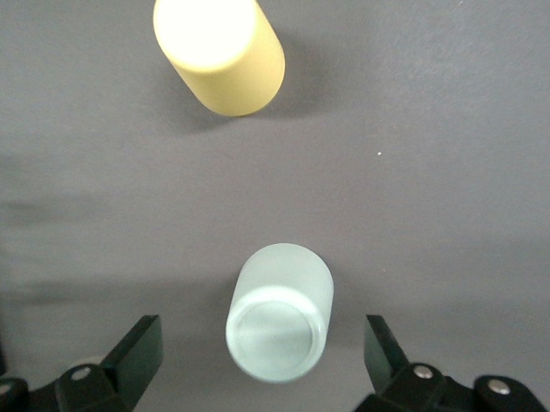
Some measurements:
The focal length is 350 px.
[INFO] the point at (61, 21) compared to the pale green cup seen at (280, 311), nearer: the pale green cup seen at (280, 311)
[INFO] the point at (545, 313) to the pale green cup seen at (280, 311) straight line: 22.0 centimetres
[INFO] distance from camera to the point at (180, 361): 28.5 centimetres
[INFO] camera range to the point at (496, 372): 26.8 centimetres
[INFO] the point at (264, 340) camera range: 18.9 centimetres
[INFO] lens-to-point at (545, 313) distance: 26.2 centimetres
